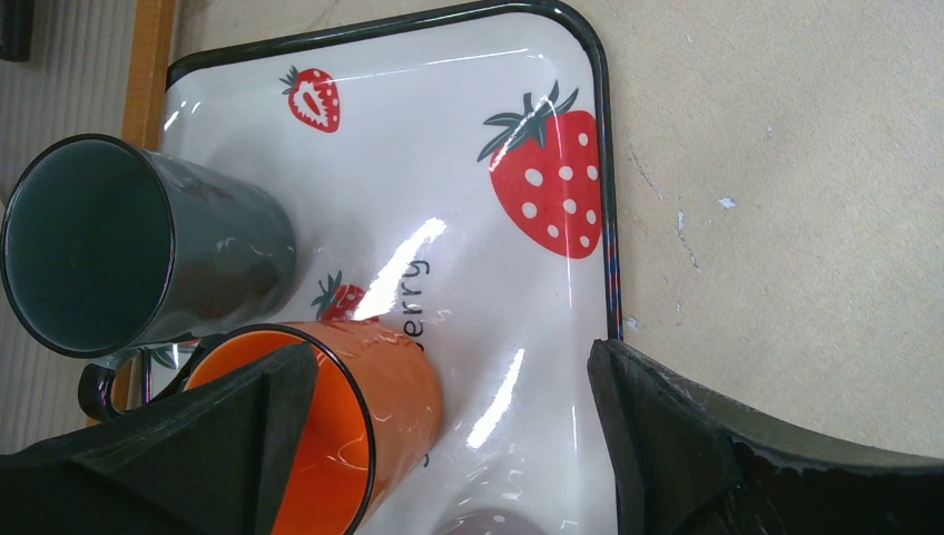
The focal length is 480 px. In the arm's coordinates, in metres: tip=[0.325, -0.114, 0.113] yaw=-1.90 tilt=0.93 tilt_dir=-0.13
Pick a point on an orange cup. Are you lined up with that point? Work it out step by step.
Orange cup: at (372, 426)
Spot straight below the gripper: (511, 336)
Error right in the picture ≈ -0.031 m
Error up in the picture ≈ -0.026 m
Picture right, in the arm's axes = (cos(yaw), sin(yaw)) = (cos(-1.90), sin(-1.90)) = (-0.323, -0.946)
Picture up, in the arm's axes = (-sin(yaw), cos(yaw)) = (0.946, -0.323)
Move = error right × picture right + error up × picture up = -0.031 × (-0.323, -0.946) + (-0.026) × (0.946, -0.323) = (-0.015, 0.038) m
Target = tip + move = (0.325, -0.114) + (-0.015, 0.038) = (0.310, -0.076) m
Distance to move = √((-0.015)² + 0.038²) = 0.041 m
Lined up (within 0.02 m)? 0.041 ≥ 0.02, so no
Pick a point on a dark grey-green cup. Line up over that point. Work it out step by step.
Dark grey-green cup: at (148, 242)
Spot straight below the gripper: (511, 336)
Error right in the picture ≈ -0.195 m
Error up in the picture ≈ 0.049 m
Picture right, in the arm's axes = (cos(yaw), sin(yaw)) = (cos(-1.90), sin(-1.90)) = (-0.323, -0.946)
Picture up, in the arm's axes = (-sin(yaw), cos(yaw)) = (0.946, -0.323)
Move = error right × picture right + error up × picture up = -0.195 × (-0.323, -0.946) + 0.049 × (0.946, -0.323) = (0.109, 0.169) m
Target = tip + move = (0.325, -0.114) + (0.109, 0.169) = (0.434, 0.055) m
Distance to move = √(0.109² + 0.169²) = 0.201 m
Lined up before moving (within 0.02 m)? 0.201 ≥ 0.02, so no
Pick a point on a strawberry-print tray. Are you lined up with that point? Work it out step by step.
Strawberry-print tray: at (414, 125)
Spot straight below the gripper: (511, 336)
Error right in the picture ≈ -0.050 m
Error up in the picture ≈ 0.111 m
Picture right, in the arm's axes = (cos(yaw), sin(yaw)) = (cos(-1.90), sin(-1.90)) = (-0.323, -0.946)
Picture up, in the arm's axes = (-sin(yaw), cos(yaw)) = (0.946, -0.323)
Move = error right × picture right + error up × picture up = -0.050 × (-0.323, -0.946) + 0.111 × (0.946, -0.323) = (0.121, 0.011) m
Target = tip + move = (0.325, -0.114) + (0.121, 0.011) = (0.446, -0.103) m
Distance to move = √(0.121² + 0.011²) = 0.121 m
Lined up (within 0.02 m)? 0.121 ≥ 0.02, so no
